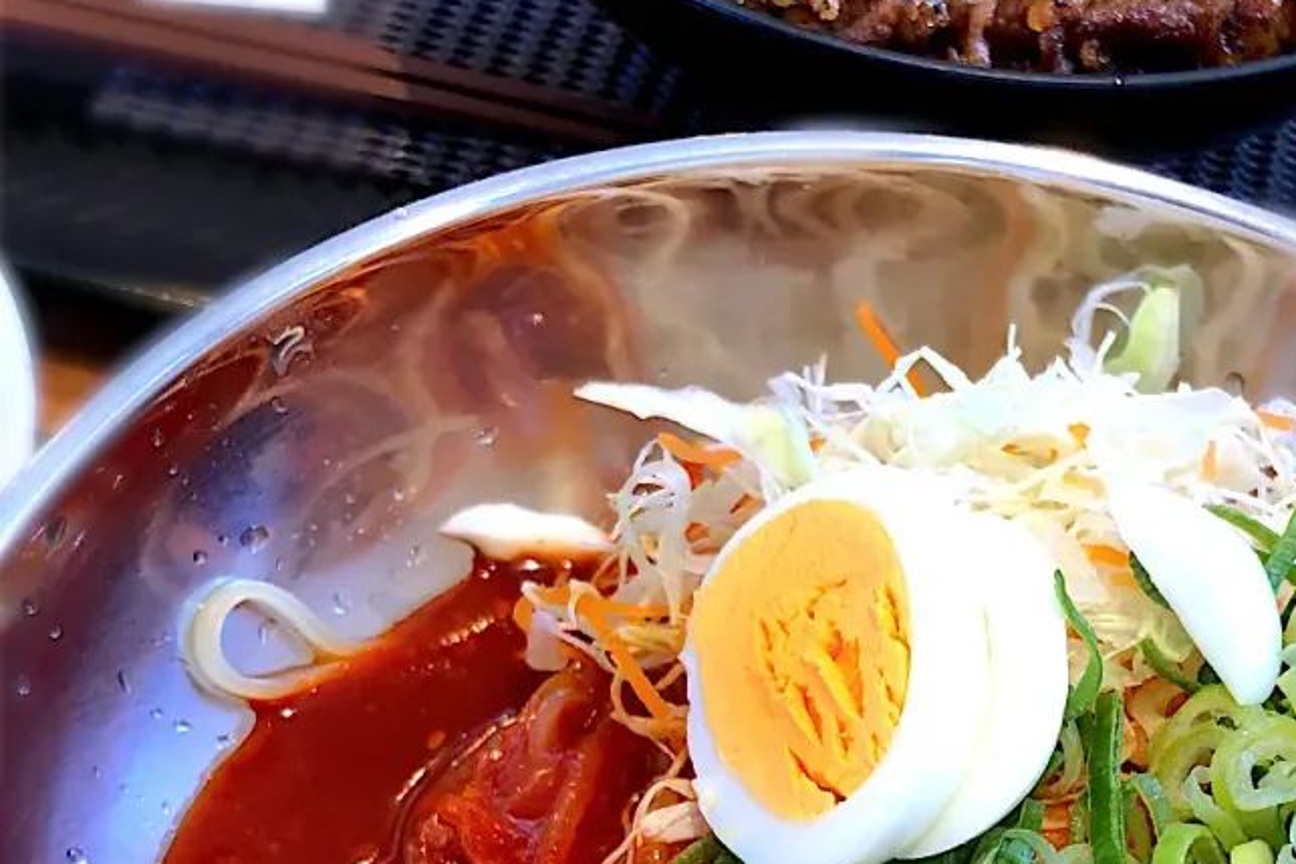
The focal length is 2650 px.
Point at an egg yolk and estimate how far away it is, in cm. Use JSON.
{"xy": [805, 655], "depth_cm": 31.4}
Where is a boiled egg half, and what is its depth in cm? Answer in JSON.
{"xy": [869, 675], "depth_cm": 30.7}
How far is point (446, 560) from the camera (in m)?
0.381
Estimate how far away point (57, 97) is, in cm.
42.9
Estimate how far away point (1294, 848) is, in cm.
31.2
